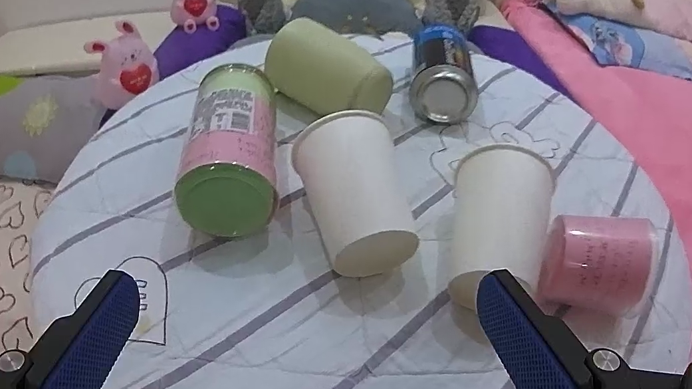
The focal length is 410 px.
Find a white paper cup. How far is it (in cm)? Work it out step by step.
Position in the image: (342, 157)
Edge pixels: (328, 115), (388, 270)
Size in pixels = √((388 − 328)² + (270 − 115)²) = 166 px
Real size ≈ 10.4 cm
Depth = focal length × real size ÷ size in pixels = 410 × 10.4 ÷ 166 = 25.7 cm
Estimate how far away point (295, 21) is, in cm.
37.4
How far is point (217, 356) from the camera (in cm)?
20.0
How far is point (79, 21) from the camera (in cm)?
132.1
